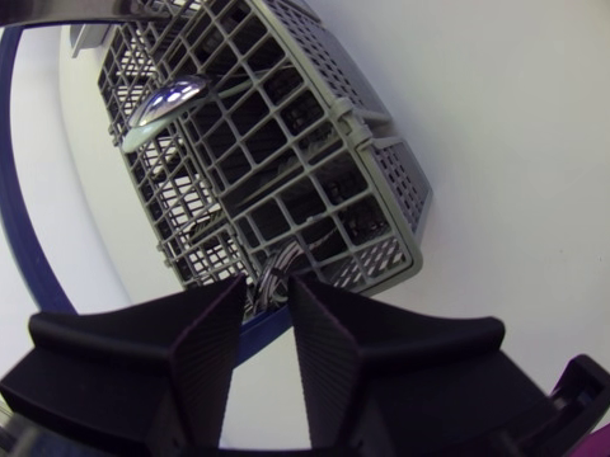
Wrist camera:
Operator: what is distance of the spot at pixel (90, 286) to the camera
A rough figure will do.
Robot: 20 in
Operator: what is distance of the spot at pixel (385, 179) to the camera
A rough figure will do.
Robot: 4 in
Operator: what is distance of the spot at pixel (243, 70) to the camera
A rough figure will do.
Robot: 4 in
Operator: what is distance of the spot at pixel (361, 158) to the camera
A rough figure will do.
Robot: 4 in
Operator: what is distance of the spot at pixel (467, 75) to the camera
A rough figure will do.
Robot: 6 in
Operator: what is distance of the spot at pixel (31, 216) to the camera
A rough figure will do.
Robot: 17 in
